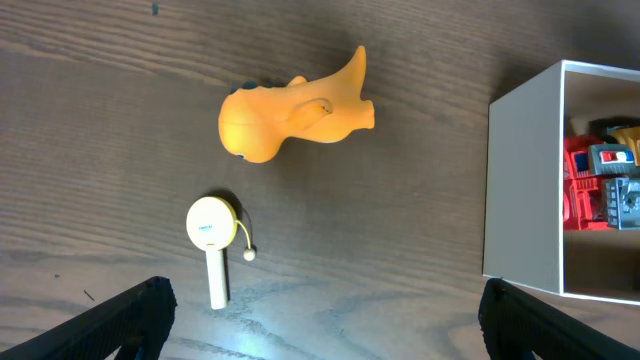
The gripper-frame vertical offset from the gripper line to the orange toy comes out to 0.3 in up.
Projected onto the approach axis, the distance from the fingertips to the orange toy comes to 7.4 in.
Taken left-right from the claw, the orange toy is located 0.2 in left.
